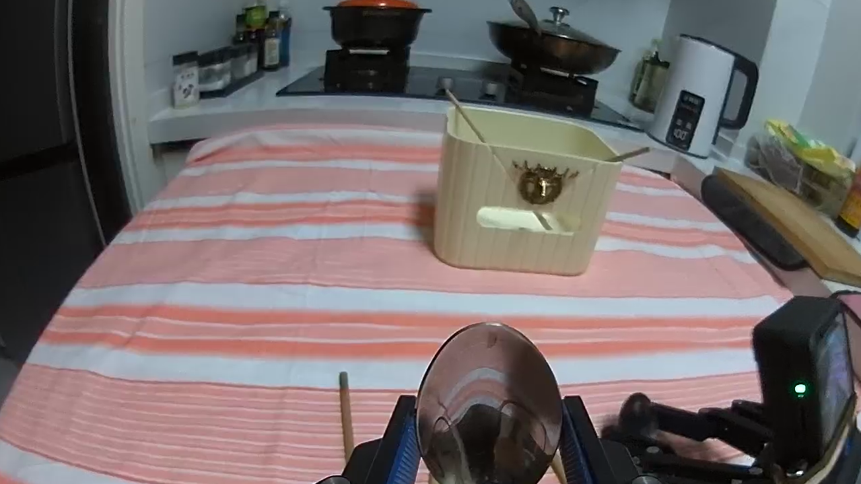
**Question:** If this camera image were flipped horizontally once, which side of the white kettle located at (687,122) would the metal spoon located at (489,402) be on: right or left?
1. left
2. right
**Answer:** 2

**Question:** To get rid of the part of the wooden cutting board located at (833,259) with a single half-width crop, which side should I cut away, left or right?
1. left
2. right
**Answer:** 2

**Question:** Scanning the image like a line of Arabic text, which would you come to first, the metal spoon located at (489,402) or the white kettle located at (687,122)?
1. the metal spoon
2. the white kettle
**Answer:** 2

**Question:** If you crop this photo a little at a time from the bottom edge, which of the white kettle located at (687,122) or the metal spoon located at (489,402) gets cut off first?
1. the white kettle
2. the metal spoon
**Answer:** 2

